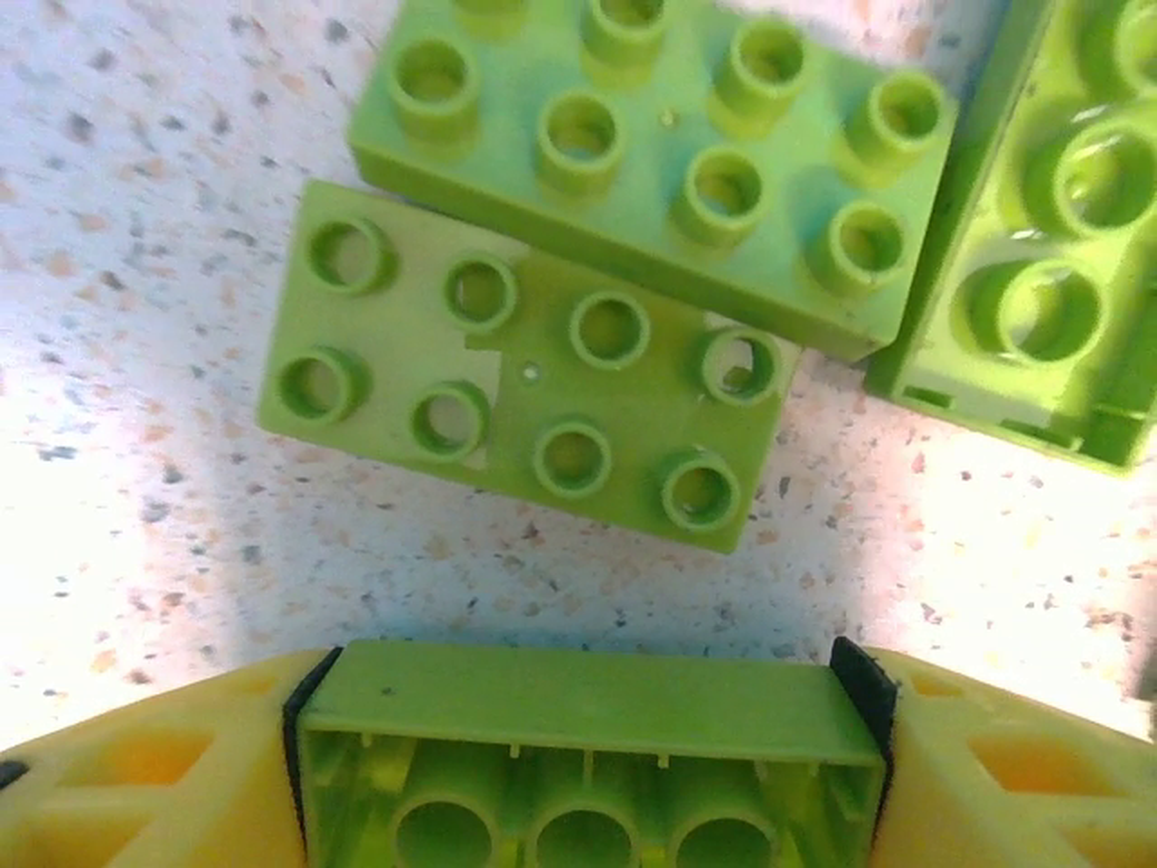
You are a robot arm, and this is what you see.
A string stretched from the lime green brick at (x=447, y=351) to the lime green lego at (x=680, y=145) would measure 3.6 cm.
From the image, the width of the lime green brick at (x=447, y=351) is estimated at 2.9 cm.
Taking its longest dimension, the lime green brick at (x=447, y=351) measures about 6.1 cm.
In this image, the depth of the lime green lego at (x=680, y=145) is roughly 7.7 cm.
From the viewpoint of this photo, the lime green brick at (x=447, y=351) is 8.5 cm away.
